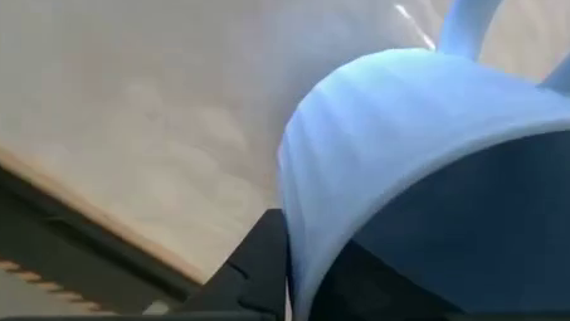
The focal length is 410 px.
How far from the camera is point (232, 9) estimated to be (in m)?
0.139

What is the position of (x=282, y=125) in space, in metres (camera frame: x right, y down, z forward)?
(-0.001, -0.014, 0.161)

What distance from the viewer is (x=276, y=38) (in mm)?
146

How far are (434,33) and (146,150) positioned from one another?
119mm

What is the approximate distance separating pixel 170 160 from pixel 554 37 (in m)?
0.163

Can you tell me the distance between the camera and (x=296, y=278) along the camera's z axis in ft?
0.264

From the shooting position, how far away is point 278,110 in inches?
6.21

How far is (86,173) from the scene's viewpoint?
0.152 metres

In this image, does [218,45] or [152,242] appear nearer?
[218,45]

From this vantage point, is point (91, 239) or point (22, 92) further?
point (91, 239)

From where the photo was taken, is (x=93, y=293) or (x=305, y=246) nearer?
(x=305, y=246)

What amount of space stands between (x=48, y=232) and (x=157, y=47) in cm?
8.8

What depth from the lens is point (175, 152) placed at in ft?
0.511

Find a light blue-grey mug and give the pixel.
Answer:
[464,184]

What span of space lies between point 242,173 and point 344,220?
0.099 meters

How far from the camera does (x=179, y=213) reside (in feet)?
0.550

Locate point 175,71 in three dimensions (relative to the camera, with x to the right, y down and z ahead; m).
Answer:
(-0.039, -0.032, 0.143)

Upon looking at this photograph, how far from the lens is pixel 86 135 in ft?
0.479
